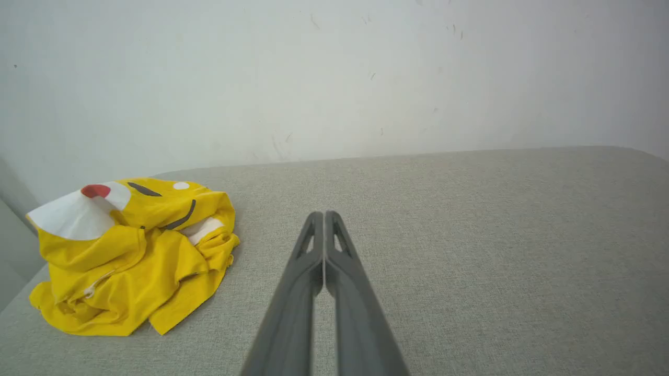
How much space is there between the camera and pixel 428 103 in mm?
599

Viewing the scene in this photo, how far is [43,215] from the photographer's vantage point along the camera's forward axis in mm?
205

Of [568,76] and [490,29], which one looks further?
[568,76]

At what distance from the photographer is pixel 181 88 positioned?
562mm

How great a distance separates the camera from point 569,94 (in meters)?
0.597

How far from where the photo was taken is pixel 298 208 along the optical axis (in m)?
0.355

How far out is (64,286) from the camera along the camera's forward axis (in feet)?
0.726

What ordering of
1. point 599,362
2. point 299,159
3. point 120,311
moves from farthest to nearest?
point 299,159 → point 120,311 → point 599,362

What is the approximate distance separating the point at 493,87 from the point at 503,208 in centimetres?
38.5

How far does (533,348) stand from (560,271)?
0.302 ft

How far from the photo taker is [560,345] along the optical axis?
0.201 m

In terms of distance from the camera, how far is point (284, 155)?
0.662 meters

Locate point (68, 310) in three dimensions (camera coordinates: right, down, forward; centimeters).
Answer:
(-23.9, 11.7, 22.1)

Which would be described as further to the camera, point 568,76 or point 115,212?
point 568,76

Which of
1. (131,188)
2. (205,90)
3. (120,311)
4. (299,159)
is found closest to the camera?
(120,311)

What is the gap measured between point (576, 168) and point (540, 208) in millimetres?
174

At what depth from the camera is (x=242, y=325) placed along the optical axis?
22.7 centimetres

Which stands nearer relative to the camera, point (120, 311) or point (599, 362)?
point (599, 362)

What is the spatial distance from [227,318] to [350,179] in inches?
9.99

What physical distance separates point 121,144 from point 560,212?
87.6 cm

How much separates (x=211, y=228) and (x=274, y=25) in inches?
16.58

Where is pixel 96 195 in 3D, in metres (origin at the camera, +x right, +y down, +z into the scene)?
(-0.207, 0.012, 0.221)

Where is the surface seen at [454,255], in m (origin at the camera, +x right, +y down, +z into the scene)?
(0.128, 0.078, 0.272)
